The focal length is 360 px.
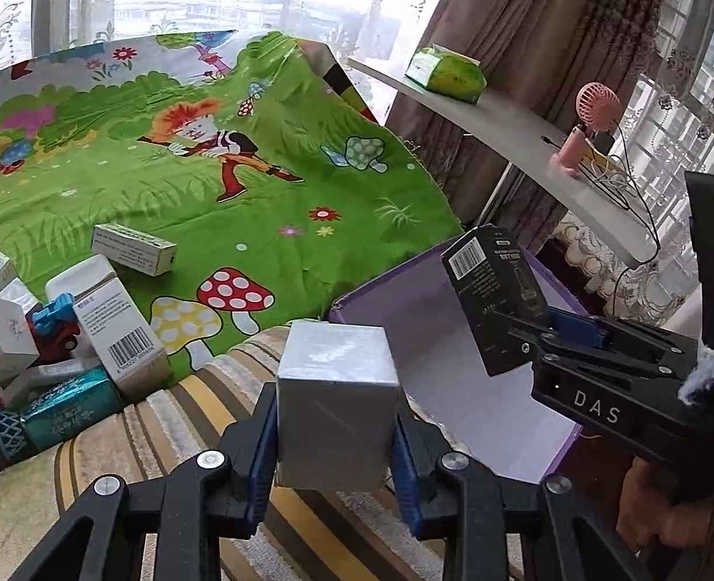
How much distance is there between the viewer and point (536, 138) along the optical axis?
2.117ft

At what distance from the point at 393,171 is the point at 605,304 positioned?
1491mm

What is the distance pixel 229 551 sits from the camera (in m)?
0.10

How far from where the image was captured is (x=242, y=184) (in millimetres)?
383

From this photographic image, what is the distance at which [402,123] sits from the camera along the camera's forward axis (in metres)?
1.00

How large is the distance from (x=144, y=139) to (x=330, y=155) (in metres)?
0.27

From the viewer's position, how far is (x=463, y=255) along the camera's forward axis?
0.662 feet

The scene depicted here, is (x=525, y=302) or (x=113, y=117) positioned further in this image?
(x=113, y=117)

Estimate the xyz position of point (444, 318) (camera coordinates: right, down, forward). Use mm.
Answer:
(110, 35, 439)

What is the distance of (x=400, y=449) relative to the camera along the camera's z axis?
8.6 cm

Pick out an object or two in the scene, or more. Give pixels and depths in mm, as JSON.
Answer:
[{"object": "plain white box", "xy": [336, 402], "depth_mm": 91}, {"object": "carton", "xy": [452, 379], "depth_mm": 368}, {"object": "lone white box", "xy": [134, 249], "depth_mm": 241}, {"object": "black box", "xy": [495, 298], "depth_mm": 187}, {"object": "green cartoon cloth", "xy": [221, 199], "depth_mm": 358}]

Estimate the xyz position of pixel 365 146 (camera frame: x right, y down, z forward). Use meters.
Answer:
(0.014, -0.196, 0.459)

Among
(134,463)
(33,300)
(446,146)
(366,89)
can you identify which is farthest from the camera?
(446,146)

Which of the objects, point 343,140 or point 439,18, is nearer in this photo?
point 343,140

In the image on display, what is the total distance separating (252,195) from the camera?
14.75 inches

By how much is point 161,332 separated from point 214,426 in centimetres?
13.1

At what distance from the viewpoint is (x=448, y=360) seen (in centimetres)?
39.0

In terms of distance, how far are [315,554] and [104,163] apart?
0.48 meters
